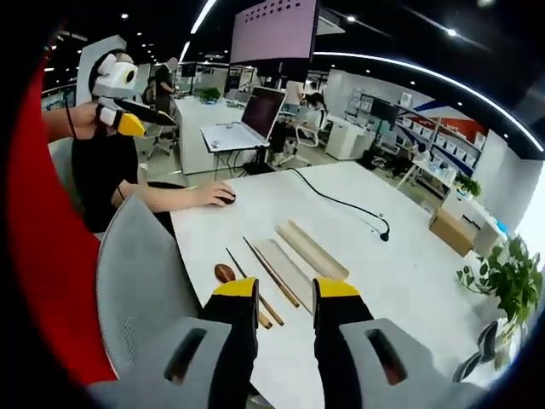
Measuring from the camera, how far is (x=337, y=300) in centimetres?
7.9

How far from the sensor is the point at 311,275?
40.9 cm

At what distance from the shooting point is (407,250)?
1.748ft

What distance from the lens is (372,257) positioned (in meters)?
0.49

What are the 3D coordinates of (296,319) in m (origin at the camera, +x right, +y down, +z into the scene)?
(0.032, 0.245, 0.310)

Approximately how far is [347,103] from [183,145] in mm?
4959

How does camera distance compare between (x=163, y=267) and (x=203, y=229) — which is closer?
(x=163, y=267)

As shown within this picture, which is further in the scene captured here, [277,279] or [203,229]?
[203,229]

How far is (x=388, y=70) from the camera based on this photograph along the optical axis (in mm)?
3652

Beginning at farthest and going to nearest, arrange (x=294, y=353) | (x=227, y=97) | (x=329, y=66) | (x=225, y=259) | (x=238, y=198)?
(x=329, y=66)
(x=227, y=97)
(x=238, y=198)
(x=225, y=259)
(x=294, y=353)

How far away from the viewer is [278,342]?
0.26 m

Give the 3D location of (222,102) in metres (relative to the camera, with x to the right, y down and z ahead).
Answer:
(-1.101, -1.833, 2.926)

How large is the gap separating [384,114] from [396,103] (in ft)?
5.56

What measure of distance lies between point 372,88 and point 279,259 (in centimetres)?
608.5

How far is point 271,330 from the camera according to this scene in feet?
0.93

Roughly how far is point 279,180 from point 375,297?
58.3cm

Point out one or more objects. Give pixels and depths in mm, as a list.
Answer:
- spoon (224, 273): 358 mm

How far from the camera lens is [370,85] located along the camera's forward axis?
4.35 metres
